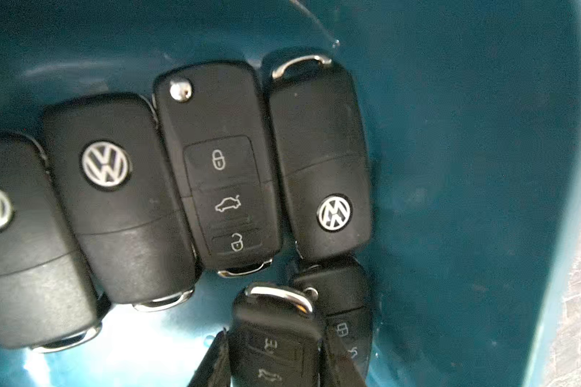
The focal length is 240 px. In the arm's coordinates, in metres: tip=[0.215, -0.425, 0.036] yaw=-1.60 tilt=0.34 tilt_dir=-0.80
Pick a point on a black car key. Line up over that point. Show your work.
Black car key: pixel (273, 362)
Going straight down, the gripper lands at: (275, 347)
Gap right in the picture ≈ -0.004 m
Gap up in the picture ≈ 0.007 m (measured in the arm's xy plane; from this camera angle, the point appears below the landing spot)
Picture right, in the arm's axes = (cos(yaw), sin(yaw)) = (cos(-1.60), sin(-1.60)) = (-0.029, -1.000)
Picture up, in the arm's axes = (-sin(yaw), cos(yaw)) = (1.000, -0.029)
Move = gap right × picture right + gap up × picture up = -0.004 × (-0.029, -1.000) + 0.007 × (1.000, -0.029) = (0.007, 0.004) m
Goal = tip + move = (0.215, -0.425) + (0.007, 0.004) = (0.222, -0.421) m
Distance to move = √(0.007² + 0.004²) = 0.008 m
Lined up before the move (within 0.02 m)? 0.008 < 0.02, so yes
